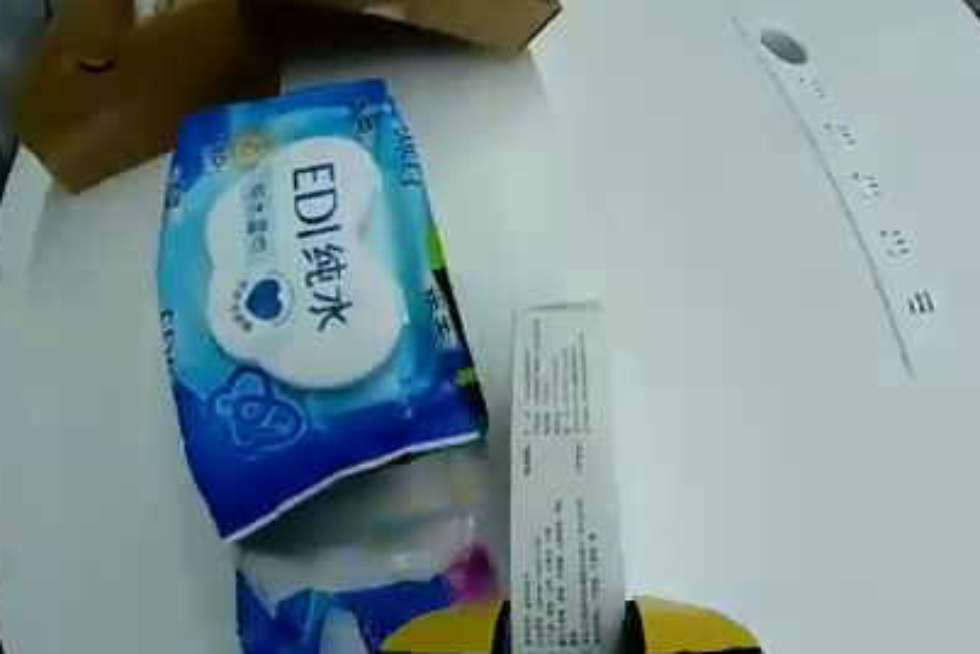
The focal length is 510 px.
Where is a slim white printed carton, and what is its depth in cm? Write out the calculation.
Location: (567, 497)
Endpoints: (511, 516), (618, 516)
Size in the image = 618 - 511 = 107 px
True size: about 2.7 cm
Depth = focal length * true size / size in the image = 510 * 2.7 / 107 = 12.9 cm
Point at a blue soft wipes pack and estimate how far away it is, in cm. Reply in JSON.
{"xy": [305, 302], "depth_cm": 16.0}
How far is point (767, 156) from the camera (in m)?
0.265
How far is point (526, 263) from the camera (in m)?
0.223
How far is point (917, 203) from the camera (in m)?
0.286
